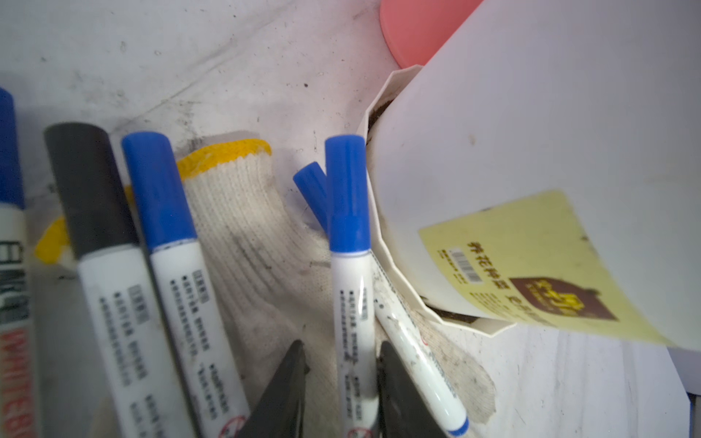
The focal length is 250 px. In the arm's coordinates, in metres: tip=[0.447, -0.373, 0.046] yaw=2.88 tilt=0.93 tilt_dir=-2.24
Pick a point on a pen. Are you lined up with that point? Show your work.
Pen: pixel (436, 391)
Going straight down, the gripper lands at: (342, 358)
Error right in the picture ≈ 0.051 m
Error up in the picture ≈ -0.016 m
Picture right, in the arm's axes = (cos(yaw), sin(yaw)) = (cos(2.88), sin(2.88)) = (-0.966, 0.259)
Picture up, in the arm's axes = (-sin(yaw), cos(yaw)) = (-0.259, -0.966)
Move = error right * picture right + error up * picture up = 0.051 * (-0.966, 0.259) + (-0.016) * (-0.259, -0.966) = (-0.045, 0.029) m
Goal = tip + move = (0.447, -0.373) + (-0.045, 0.029) = (0.402, -0.344) m
Length of the move = sqrt((-0.045)^2 + 0.029^2) = 0.054 m
Lined up (within 0.02 m)? 0.054 >= 0.02, so no
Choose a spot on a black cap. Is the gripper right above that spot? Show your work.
Black cap: pixel (88, 183)
Going straight down, the gripper lands at: (342, 358)
Error right in the picture ≈ -0.083 m
Error up in the picture ≈ 0.048 m
Picture right, in the arm's axes = (cos(yaw), sin(yaw)) = (cos(2.88), sin(2.88)) = (-0.966, 0.259)
Picture up, in the arm's axes = (-sin(yaw), cos(yaw)) = (-0.259, -0.966)
Move = error right * picture right + error up * picture up = -0.083 * (-0.966, 0.259) + 0.048 * (-0.259, -0.966) = (0.068, -0.068) m
Goal = tip + move = (0.447, -0.373) + (0.068, -0.068) = (0.515, -0.441) m
Length of the move = sqrt(0.068^2 + (-0.068)^2) = 0.096 m
Lined up (within 0.02 m)? 0.096 >= 0.02, so no
